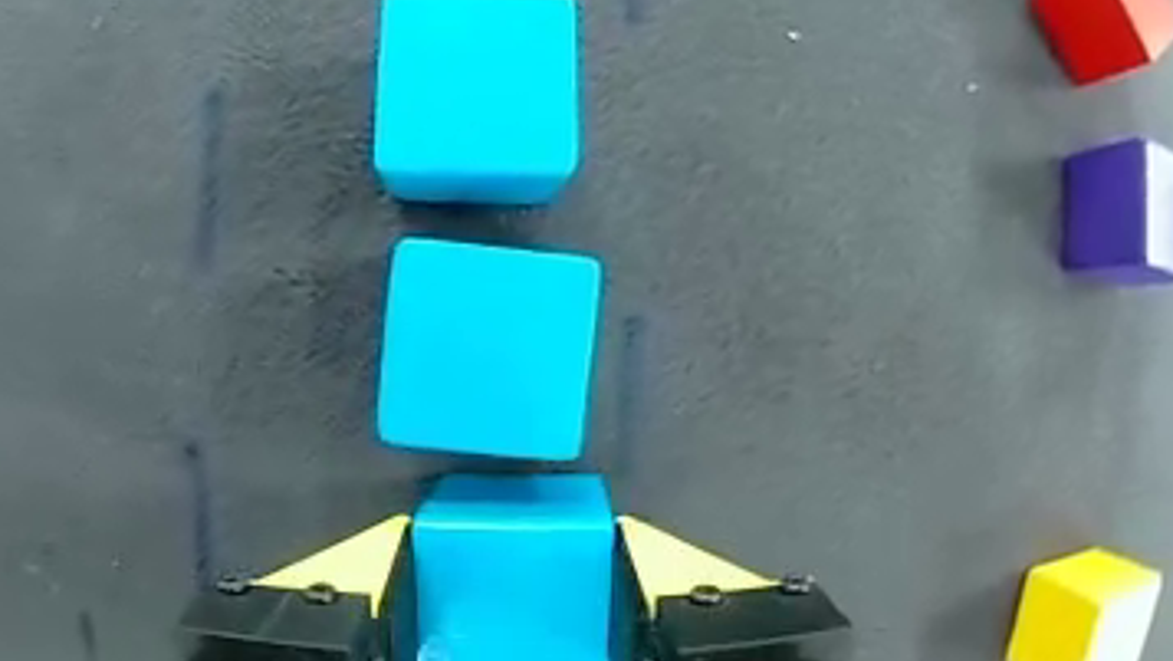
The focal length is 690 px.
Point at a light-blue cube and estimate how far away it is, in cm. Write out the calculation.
Location: (474, 60)
Opposite edges: (379, 95), (576, 95)
Span in pixels = 576 − 379 = 197 px
Physical span ≈ 2.9 cm
Depth = focal length × physical span ÷ span in pixels = 690 × 2.9 ÷ 197 = 10.2 cm
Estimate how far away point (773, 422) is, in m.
0.129
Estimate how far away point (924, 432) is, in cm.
13.1
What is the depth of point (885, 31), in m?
0.136
